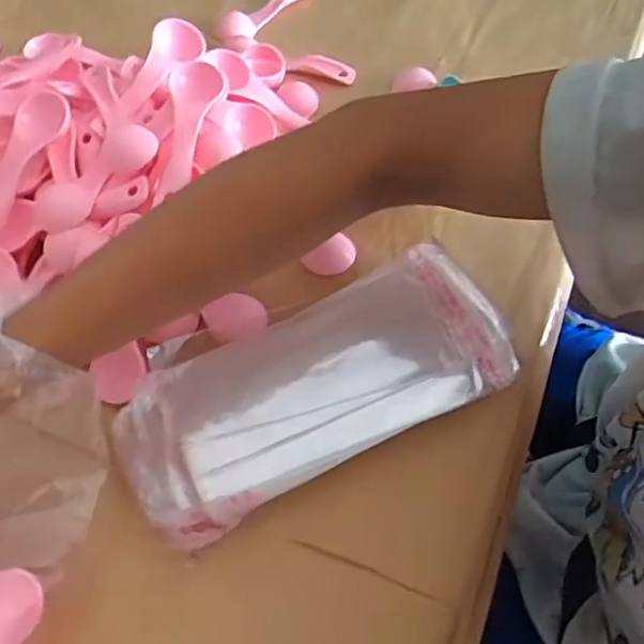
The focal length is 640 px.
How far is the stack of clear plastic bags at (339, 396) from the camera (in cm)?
36.6
